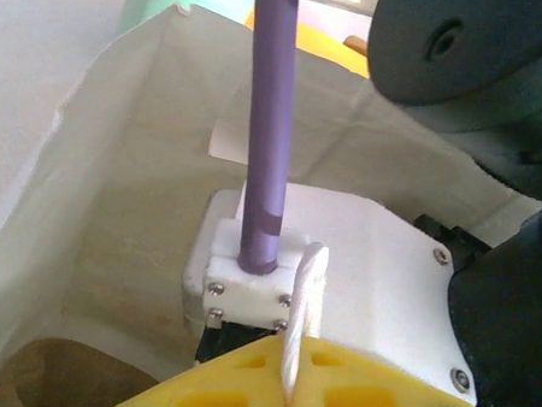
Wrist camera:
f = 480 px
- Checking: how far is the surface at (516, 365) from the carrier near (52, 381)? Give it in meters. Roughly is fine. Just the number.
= 0.26
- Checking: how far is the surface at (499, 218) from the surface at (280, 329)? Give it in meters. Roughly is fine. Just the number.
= 0.10
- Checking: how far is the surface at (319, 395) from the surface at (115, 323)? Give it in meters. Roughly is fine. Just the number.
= 0.27
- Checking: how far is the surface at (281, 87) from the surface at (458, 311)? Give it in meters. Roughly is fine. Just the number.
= 0.08
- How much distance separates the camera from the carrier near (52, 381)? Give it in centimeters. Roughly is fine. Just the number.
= 28
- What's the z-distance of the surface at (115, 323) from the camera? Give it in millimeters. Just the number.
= 314
